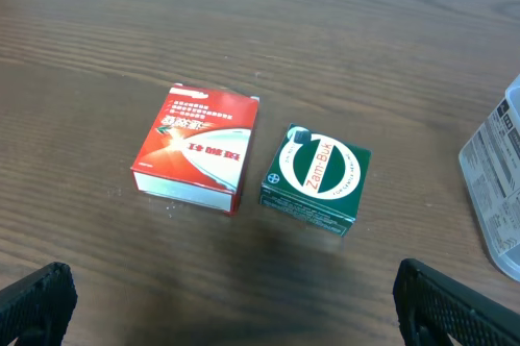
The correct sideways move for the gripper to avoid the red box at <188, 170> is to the right.
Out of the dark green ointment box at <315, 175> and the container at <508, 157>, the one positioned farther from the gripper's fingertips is the container.
